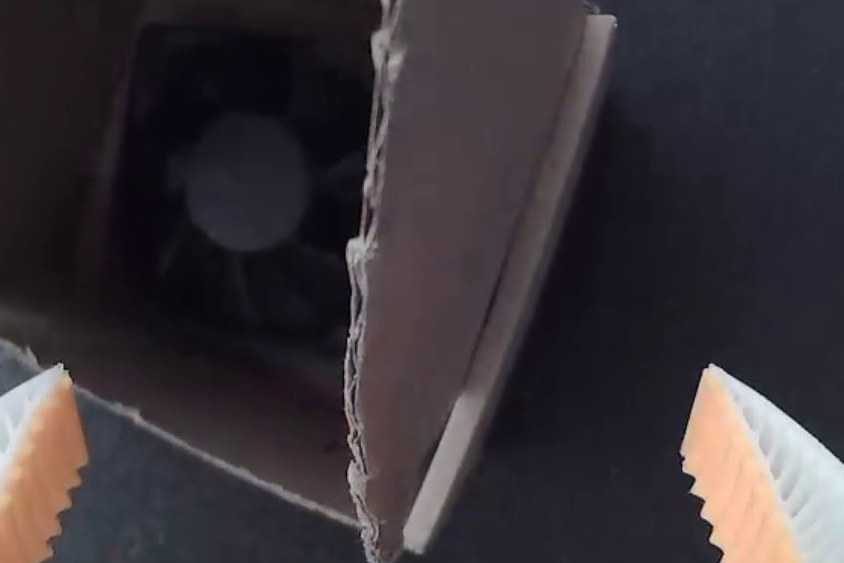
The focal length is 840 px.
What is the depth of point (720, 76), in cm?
23.9
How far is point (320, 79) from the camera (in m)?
0.25
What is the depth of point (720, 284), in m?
0.24
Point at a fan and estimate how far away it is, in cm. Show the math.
Location: (258, 118)
Opposite edges: (227, 328), (260, 34)
Size in the image = sqrt((260 - 227)^2 + (328 - 34)^2) = 296 px
Physical size: about 9.3 cm
Distance from the camera = focal length * physical size / size in the image = 840 * 9.3 / 296 = 26.4 cm
